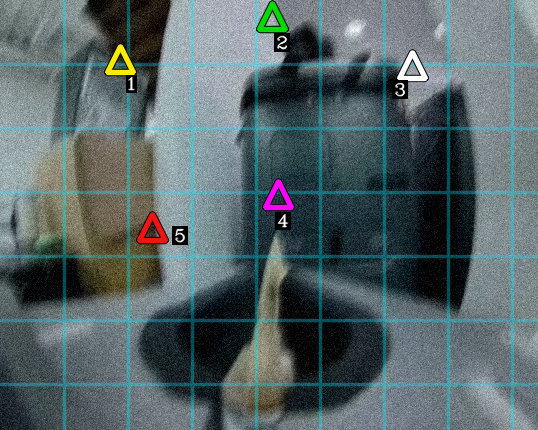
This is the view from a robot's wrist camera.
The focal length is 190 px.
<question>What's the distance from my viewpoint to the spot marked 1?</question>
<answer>approx. 843mm</answer>
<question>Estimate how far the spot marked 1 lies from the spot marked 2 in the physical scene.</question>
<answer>approx. 2031mm</answer>
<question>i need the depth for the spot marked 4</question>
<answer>approx. 506mm</answer>
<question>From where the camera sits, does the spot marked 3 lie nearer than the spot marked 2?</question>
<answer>no</answer>
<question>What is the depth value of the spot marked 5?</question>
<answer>approx. 562mm</answer>
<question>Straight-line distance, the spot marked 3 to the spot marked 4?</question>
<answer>approx. 7127mm</answer>
